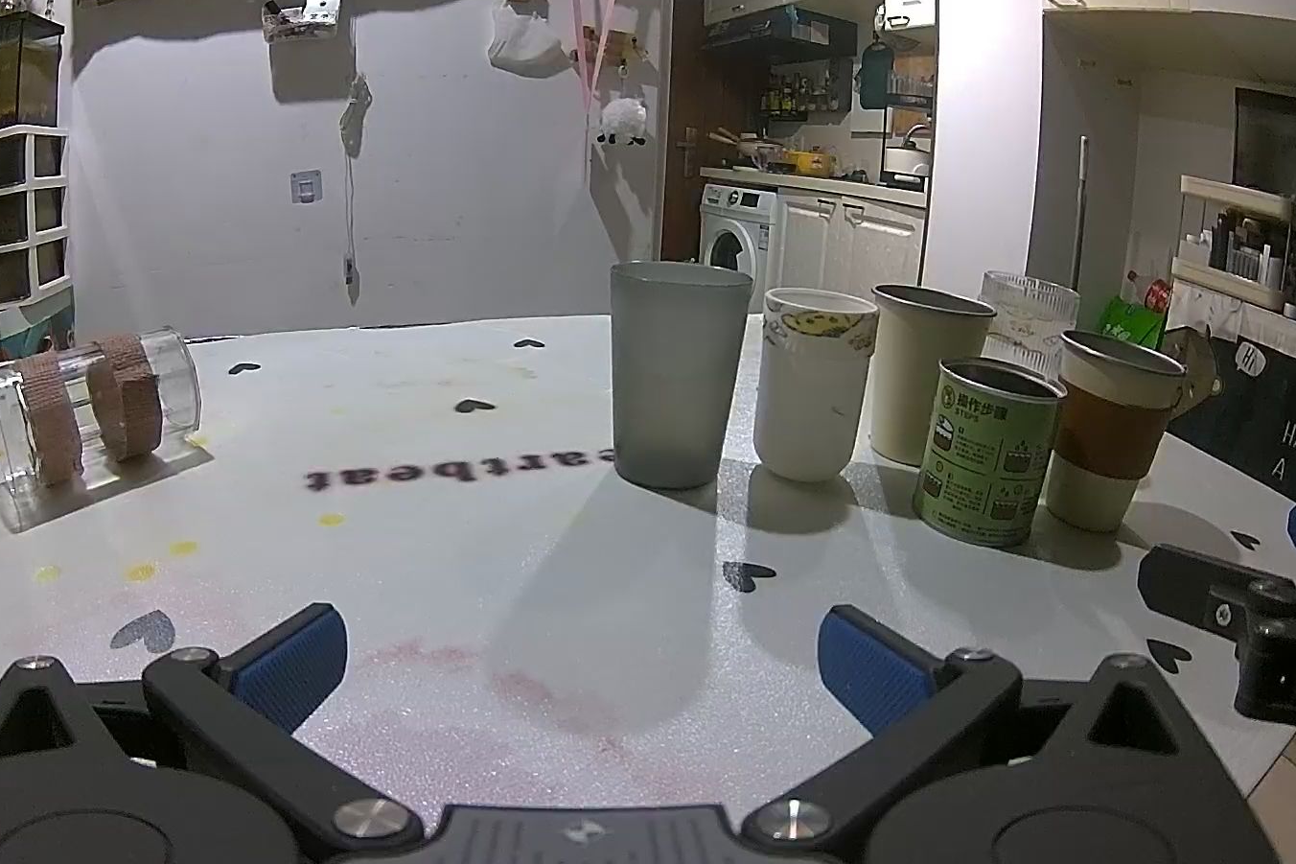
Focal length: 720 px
Question: Suppose I flip the picture like a mirror. Where does the white paper cup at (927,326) land relative to the grey tumbler: right or left?
Answer: left

Question: Which way should I push the grey tumbler to get it closer to the white paper cup: left or right, from the camera's view?
Answer: right

